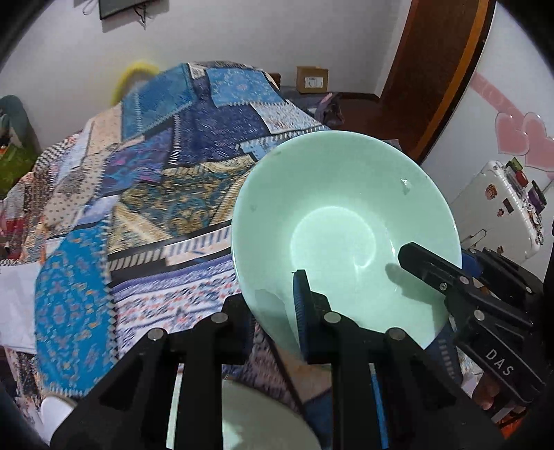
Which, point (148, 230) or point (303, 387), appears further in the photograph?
point (148, 230)

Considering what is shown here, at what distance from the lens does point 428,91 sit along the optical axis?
1.170 meters

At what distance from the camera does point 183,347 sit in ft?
0.207

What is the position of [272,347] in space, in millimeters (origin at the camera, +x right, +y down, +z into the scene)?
(-5, 115, 174)

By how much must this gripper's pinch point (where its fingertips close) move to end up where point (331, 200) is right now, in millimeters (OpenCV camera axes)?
(37, -51, 15)

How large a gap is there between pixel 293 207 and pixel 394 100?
7.057ft

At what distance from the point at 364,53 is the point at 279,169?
202.3cm

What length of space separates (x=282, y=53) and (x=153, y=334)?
1.652 meters

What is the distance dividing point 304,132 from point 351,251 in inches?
13.30

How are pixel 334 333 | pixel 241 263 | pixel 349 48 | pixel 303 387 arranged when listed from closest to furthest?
pixel 334 333, pixel 241 263, pixel 303 387, pixel 349 48

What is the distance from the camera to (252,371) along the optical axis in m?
0.161

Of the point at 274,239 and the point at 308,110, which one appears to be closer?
the point at 274,239

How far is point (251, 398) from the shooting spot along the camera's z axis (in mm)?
131

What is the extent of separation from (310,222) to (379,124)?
1898 mm

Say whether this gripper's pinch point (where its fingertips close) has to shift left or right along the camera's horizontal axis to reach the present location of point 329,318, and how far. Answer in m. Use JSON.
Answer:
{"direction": "right", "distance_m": 0.020}

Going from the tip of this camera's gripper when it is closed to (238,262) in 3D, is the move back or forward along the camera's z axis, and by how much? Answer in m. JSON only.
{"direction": "back", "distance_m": 0.042}

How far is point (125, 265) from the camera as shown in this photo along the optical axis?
200 millimetres

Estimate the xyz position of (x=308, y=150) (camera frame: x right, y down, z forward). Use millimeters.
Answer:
(18, -45, 124)

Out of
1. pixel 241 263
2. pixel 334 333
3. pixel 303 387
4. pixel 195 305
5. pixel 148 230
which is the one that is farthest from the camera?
pixel 148 230

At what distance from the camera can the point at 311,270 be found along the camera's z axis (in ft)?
0.438

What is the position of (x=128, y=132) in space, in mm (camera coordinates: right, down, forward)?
(-427, -261, 457)

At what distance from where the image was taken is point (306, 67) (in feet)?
3.557

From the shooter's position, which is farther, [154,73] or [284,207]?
[154,73]

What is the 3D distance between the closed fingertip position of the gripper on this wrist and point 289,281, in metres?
0.011

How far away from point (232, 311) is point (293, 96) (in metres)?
1.449

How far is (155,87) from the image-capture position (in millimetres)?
462

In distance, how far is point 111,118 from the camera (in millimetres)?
461
